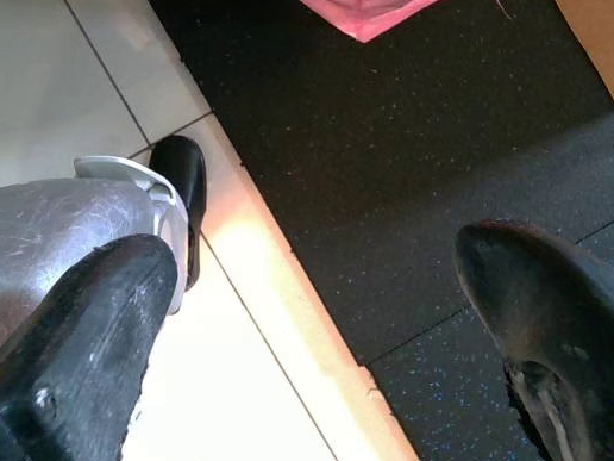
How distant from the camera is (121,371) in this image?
73 millimetres

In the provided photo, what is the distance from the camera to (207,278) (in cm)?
62.0

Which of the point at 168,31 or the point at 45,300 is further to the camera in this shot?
the point at 168,31

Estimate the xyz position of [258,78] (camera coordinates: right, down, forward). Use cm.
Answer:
(-6.1, -19.2, 59.0)

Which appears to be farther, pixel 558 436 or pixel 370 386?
pixel 370 386

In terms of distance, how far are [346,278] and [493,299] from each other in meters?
0.54

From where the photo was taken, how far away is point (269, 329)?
63.4cm

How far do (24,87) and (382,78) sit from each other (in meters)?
0.44

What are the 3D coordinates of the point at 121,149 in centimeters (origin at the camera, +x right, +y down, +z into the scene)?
(-23.1, -10.1, 57.8)

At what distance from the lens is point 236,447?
0.65m

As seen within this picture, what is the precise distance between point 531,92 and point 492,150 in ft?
0.30

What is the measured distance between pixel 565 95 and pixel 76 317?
2.319ft

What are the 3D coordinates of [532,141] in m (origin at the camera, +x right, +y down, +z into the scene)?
(0.295, -0.118, 0.636)

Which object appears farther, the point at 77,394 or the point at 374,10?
the point at 374,10

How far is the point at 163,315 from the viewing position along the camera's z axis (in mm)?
96

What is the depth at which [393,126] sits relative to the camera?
2.010 feet

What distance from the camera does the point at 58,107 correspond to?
562mm

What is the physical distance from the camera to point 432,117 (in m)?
0.62

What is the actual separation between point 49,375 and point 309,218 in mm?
557

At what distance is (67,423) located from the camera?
0.197 feet

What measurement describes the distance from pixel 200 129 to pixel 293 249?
0.20m
